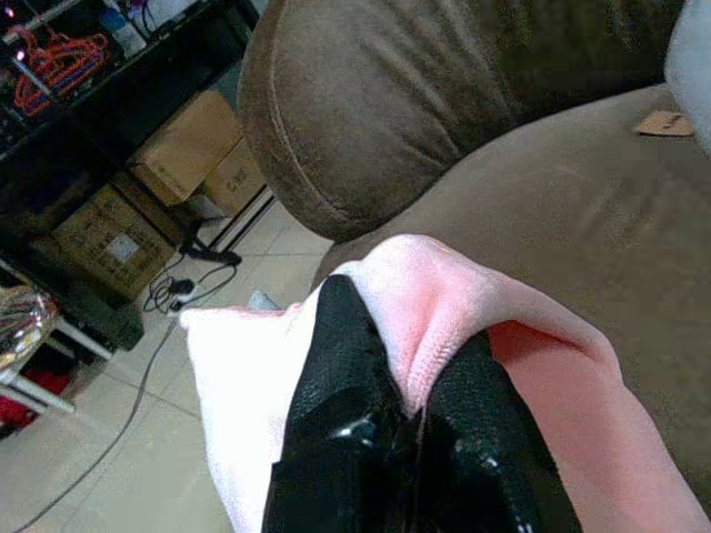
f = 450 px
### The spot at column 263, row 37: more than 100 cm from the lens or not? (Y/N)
N

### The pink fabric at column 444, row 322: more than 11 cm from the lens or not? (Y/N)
N

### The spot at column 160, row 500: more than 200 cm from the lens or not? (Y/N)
N

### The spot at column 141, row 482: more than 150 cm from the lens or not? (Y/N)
N

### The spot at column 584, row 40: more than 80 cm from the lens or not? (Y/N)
N

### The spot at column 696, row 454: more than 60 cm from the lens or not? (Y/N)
N

